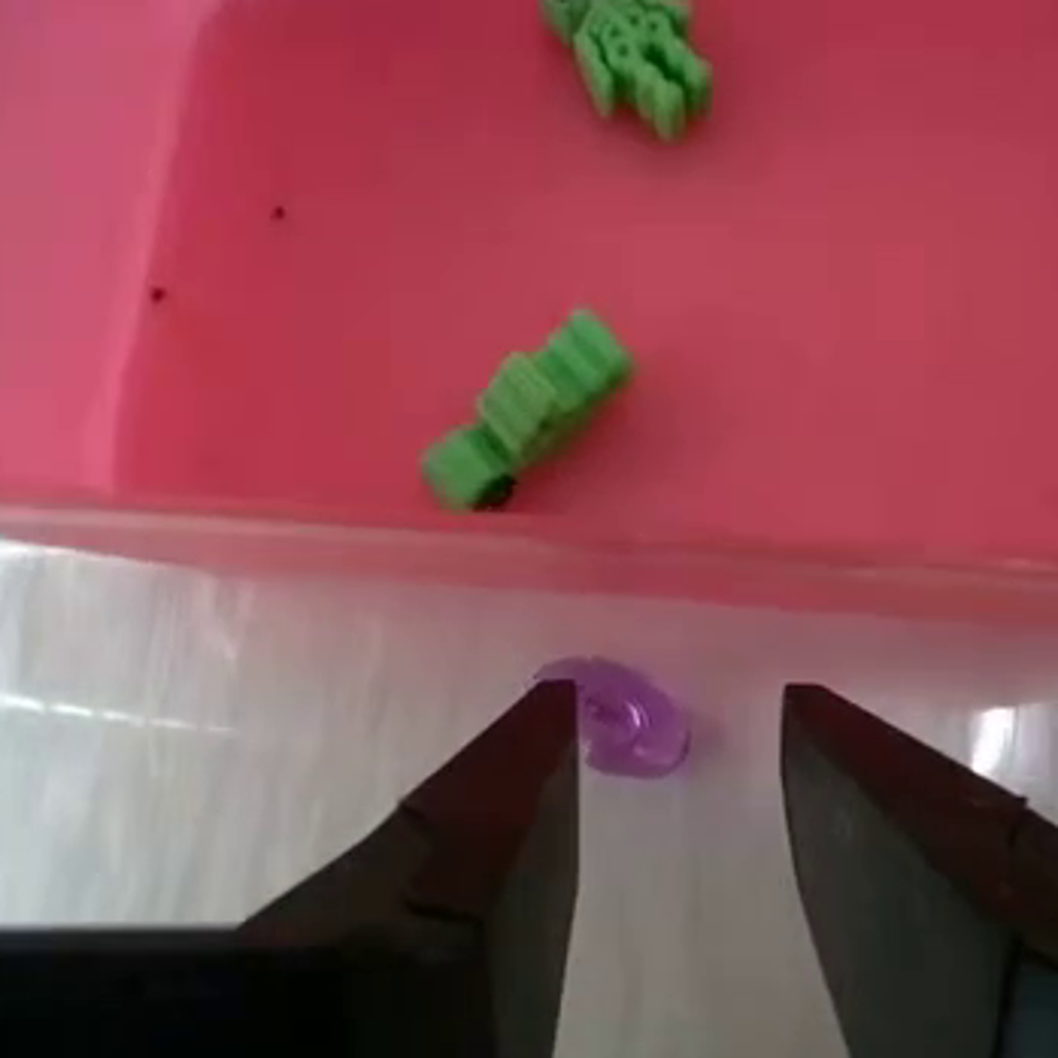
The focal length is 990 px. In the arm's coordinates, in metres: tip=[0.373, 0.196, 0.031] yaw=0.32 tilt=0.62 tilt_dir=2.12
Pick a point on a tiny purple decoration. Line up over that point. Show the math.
Tiny purple decoration: at (635, 741)
Going straight down, the gripper lands at: (701, 744)
Error right in the image: about -0.009 m
Error up in the image: about 0.001 m
Image right, in the arm's axes = (cos(yaw), sin(yaw)) = (cos(0.32), sin(0.32)) = (0.949, 0.315)
Image up, in the arm's axes = (-sin(yaw), cos(yaw)) = (-0.315, 0.949)
Move = error right * image right + error up * image up = -0.009 * (0.949, 0.315) + 0.001 * (-0.315, 0.949) = (-0.009, -0.002) m
New position = tip + move = (0.373, 0.196) + (-0.009, -0.002) = (0.364, 0.194) m
Distance to move = sqrt((-0.009)^2 + (-0.002)^2) = 0.009 m
Lined up before moving (within 0.02 m)? 0.009 < 0.02, so yes
